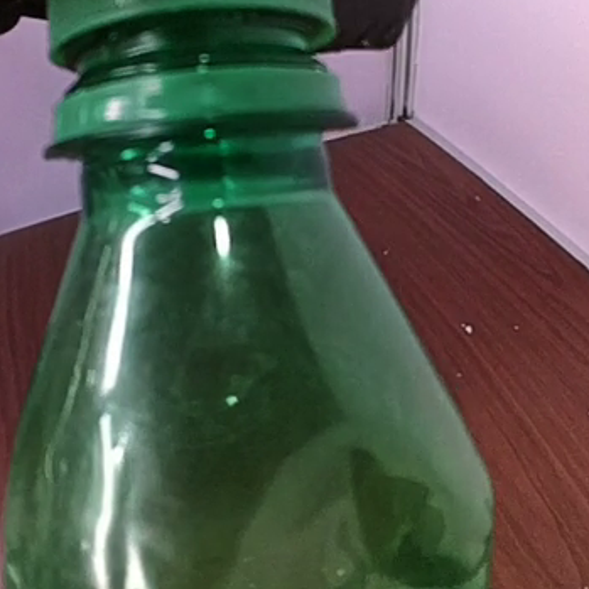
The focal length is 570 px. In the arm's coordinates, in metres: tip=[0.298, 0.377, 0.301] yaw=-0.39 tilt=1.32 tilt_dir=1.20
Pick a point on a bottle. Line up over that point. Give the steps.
Bottle: pixel (248, 478)
Where the gripper would land: (256, 558)
Gap right in the picture ≈ 0.003 m
Gap up in the picture ≈ -0.014 m (measured in the arm's xy plane; from this camera angle, the point appears above the landing spot)
Picture right, in the arm's axes = (cos(yaw), sin(yaw)) = (cos(-0.39), sin(-0.39)) = (0.925, -0.380)
Picture up, in the arm's axes = (-sin(yaw), cos(yaw)) = (0.380, 0.925)
Move = gap right * picture right + gap up * picture up = 0.003 * (0.925, -0.380) + (-0.014) * (0.380, 0.925) = (-0.003, -0.014) m
New position = tip + move = (0.298, 0.377) + (-0.003, -0.014) = (0.295, 0.363) m
Length of the move = sqrt((-0.003)^2 + (-0.014)^2) = 0.014 m
Lined up to begin with (within 0.02 m)? 0.014 < 0.02, so yes
